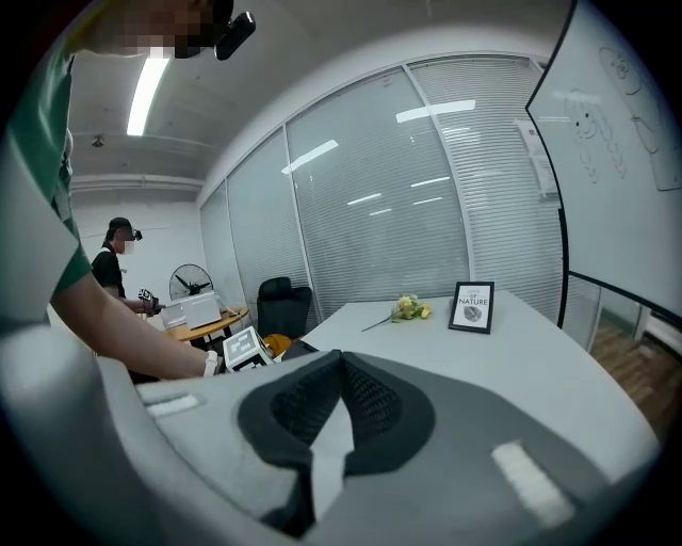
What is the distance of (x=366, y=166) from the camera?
938 millimetres

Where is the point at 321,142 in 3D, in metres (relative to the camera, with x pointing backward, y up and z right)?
(-1.038, 0.998, -0.156)

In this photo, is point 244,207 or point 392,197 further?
point 244,207

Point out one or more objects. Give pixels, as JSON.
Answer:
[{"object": "person", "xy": [112, 267]}]

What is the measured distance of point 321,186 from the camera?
43.39 inches

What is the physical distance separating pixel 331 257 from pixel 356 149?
30.74 inches

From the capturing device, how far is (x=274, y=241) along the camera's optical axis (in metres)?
1.403

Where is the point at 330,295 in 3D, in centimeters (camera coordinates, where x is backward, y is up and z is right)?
(-122.7, -18.6, -8.3)

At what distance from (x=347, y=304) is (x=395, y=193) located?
31.01 inches

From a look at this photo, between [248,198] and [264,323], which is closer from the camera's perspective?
[264,323]

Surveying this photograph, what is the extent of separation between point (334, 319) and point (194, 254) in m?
2.748

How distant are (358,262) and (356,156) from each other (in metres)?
0.735

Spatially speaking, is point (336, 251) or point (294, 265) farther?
point (294, 265)

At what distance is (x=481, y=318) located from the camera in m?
0.457

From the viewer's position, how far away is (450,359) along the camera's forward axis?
37.8cm

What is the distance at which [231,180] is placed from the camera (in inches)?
63.23

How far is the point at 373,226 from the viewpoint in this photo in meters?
0.994

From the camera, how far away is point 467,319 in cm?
49.2
